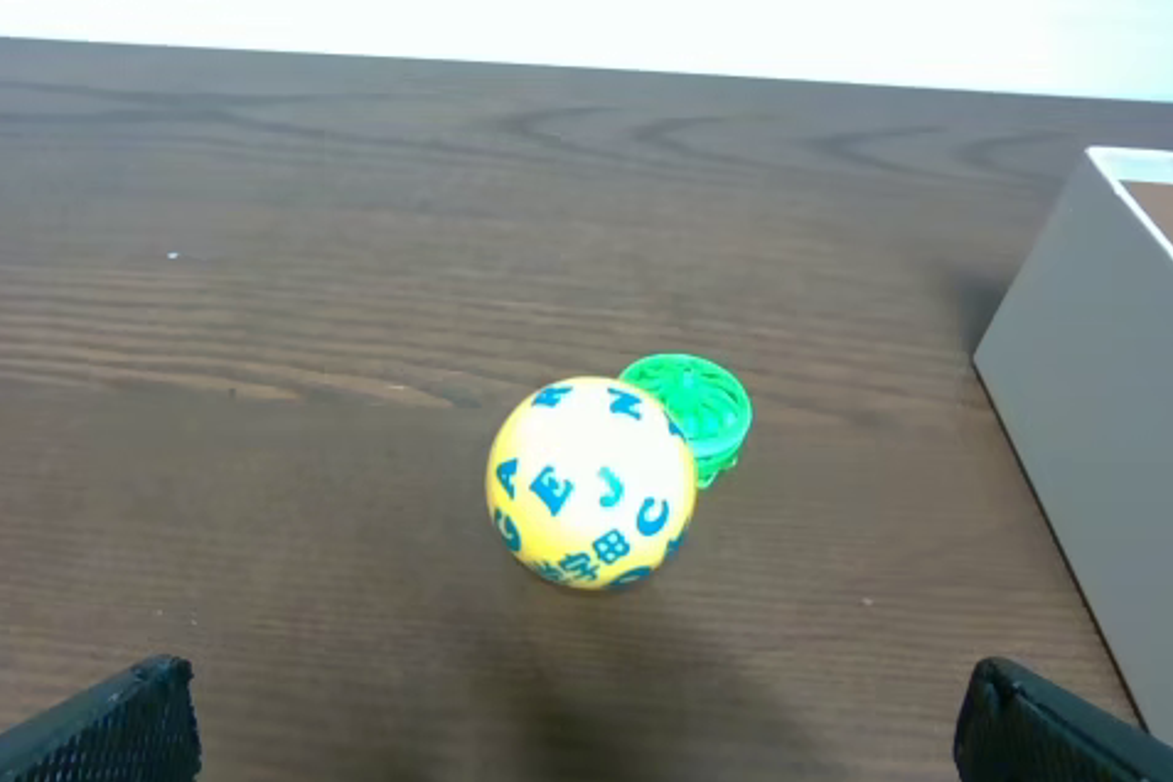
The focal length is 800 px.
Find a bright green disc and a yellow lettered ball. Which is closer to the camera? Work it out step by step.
Bright green disc: at (699, 392), depth ≈ 29.0 cm
Yellow lettered ball: at (591, 475), depth ≈ 22.2 cm
Comparison: 22.2 < 29.0
Closer: yellow lettered ball
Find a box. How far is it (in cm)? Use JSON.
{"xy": [1164, 345], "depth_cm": 23.6}
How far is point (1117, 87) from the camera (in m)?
0.566
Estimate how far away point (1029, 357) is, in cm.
30.9
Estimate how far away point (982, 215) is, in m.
0.447
